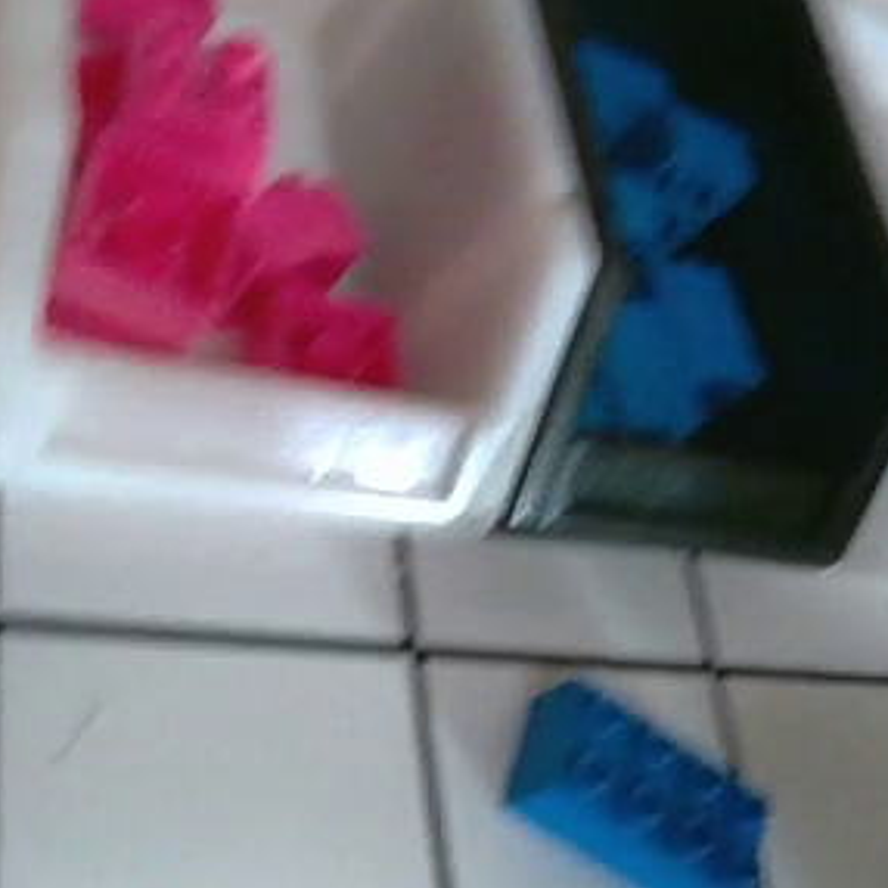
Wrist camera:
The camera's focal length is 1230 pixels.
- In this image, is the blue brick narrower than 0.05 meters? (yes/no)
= yes
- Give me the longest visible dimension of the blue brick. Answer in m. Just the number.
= 0.067
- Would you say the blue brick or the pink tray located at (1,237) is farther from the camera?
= blue brick
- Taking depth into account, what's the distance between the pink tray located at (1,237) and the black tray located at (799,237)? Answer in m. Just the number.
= 0.249
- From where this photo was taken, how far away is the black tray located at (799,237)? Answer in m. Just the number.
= 0.369
